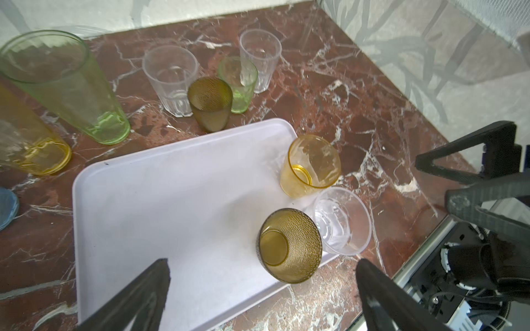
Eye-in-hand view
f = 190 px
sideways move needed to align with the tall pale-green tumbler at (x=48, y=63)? left: 27.6 centimeters
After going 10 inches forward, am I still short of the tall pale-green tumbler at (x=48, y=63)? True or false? false
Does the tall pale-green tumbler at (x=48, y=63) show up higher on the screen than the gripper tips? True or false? true
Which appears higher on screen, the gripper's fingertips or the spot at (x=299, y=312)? the gripper's fingertips
